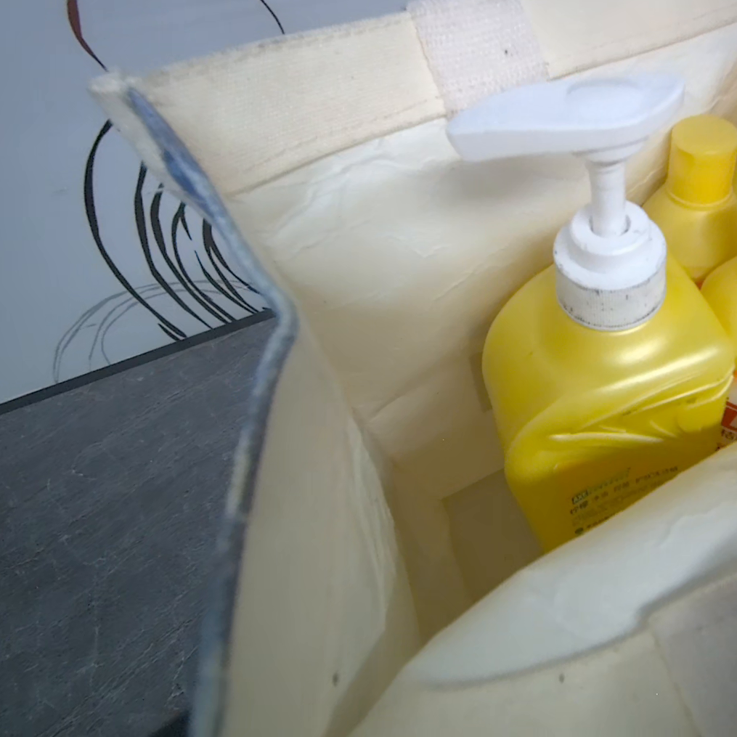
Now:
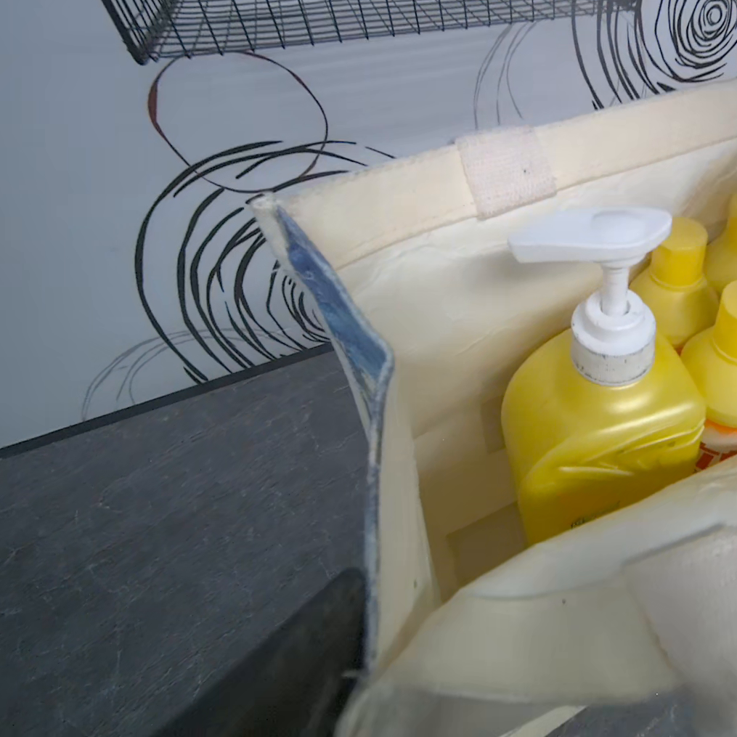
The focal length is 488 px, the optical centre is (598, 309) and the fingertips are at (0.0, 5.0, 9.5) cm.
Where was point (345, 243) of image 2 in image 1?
[258, 151]
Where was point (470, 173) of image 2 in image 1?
[431, 55]
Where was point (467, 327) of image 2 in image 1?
[444, 265]
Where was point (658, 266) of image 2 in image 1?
[676, 180]
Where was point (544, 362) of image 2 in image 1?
[527, 303]
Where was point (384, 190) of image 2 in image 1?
[309, 74]
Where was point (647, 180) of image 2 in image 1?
[665, 67]
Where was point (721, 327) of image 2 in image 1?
out of view
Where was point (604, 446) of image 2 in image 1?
[606, 407]
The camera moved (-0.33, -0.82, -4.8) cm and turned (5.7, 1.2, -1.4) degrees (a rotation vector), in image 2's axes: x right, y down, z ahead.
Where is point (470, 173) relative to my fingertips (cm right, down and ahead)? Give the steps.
Same point in image 1: (431, 55)
Lens distortion: small
Corrected for the turn = (431, 55) rotated by (-5.7, -1.2, 1.4) degrees = (433, 108)
Shift in y = 108 - 173 = -65 px
Pixels from centre = 108 - 309 = -201 px
Depth = (focal length * move down - pixels from centre * move ahead) / shift = (488 * (-0.82) - (-201) * (-4.8)) / (-65) = (-400.16 - 964.8) / (-65) = -1364.96 / (-65) = 21.0 cm
Right of the camera: about -5.5 cm
Down from the camera: about -5.4 cm
Offset = (right, down, depth) - fingertips = (-5.5, -5.4, 21.0) - (0.0, 5.0, 9.5) = (-5.5, -10.4, 11.5) cm
Would the fingertips close on that exact spot? no
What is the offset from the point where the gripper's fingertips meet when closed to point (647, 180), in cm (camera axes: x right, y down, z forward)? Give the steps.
Same point in image 1: (665, 67)
Lens distortion: small
Corrected for the turn = (665, 67) rotated by (-5.7, -1.2, 1.4) degrees = (657, 127)
Shift in y = 127 - 180 = -53 px
Pixels from centre = 127 - 309 = -182 px
Depth = (focal length * move down - pixels from centre * move ahead) / shift = (488 * (-0.82) - (-182) * (-4.8)) / (-53) = (-400.16 - 873.6) / (-53) = -1273.76 / (-53) = 24.0 cm
Right of the camera: about 2.4 cm
Down from the camera: about -6.0 cm
Offset = (right, down, depth) - fingertips = (2.4, -6.0, 24.0) - (0.0, 5.0, 9.5) = (2.4, -11.0, 14.5) cm
Would the fingertips close on that exact spot? no
